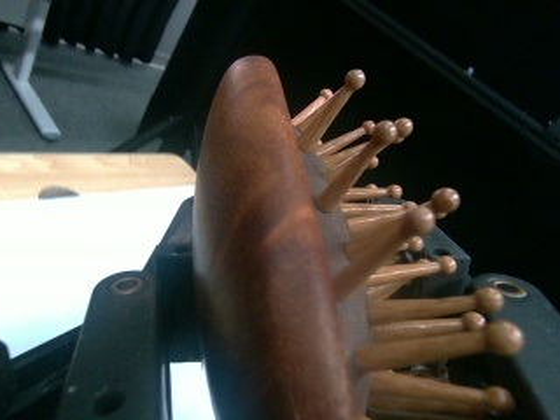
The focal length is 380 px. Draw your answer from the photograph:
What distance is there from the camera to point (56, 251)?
1.122 ft

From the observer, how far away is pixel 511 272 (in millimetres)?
1012

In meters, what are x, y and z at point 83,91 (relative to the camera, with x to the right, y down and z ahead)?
(-0.918, -0.551, 1.713)

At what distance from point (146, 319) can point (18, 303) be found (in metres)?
0.292

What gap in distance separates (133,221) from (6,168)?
14.9cm

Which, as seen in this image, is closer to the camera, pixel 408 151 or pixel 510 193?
pixel 510 193

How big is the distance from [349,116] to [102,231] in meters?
0.920

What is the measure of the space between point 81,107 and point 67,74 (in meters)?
0.278

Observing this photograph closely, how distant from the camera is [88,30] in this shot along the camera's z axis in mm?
1879

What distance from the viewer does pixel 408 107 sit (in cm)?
107.9

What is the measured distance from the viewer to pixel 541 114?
0.944m

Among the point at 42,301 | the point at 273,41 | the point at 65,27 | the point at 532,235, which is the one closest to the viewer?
the point at 42,301

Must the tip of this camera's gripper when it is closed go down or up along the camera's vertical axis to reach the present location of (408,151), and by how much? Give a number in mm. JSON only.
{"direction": "up", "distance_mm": 173}

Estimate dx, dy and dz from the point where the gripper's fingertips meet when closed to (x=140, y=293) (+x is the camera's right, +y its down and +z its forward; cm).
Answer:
(-3.0, 0.8, -4.2)

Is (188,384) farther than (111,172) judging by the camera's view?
No

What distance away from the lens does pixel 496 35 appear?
3.164 feet

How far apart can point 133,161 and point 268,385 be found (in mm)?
544

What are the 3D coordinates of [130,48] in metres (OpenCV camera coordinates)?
(-0.851, -0.920, 2.105)

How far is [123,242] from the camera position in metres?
0.397

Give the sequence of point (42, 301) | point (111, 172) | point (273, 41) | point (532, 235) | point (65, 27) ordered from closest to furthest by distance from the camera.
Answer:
point (42, 301), point (111, 172), point (532, 235), point (273, 41), point (65, 27)

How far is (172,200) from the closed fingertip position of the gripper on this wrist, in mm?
417

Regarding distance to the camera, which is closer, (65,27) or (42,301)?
(42,301)

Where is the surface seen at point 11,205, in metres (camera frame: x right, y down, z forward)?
(-0.258, -0.004, 0.348)

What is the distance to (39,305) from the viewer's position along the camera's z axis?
0.295 m

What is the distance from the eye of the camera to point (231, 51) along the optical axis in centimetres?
129.4

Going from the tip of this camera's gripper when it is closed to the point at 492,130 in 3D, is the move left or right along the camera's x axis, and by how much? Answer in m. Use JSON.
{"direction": "right", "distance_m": 0.530}

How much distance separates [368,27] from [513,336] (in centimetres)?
120.6
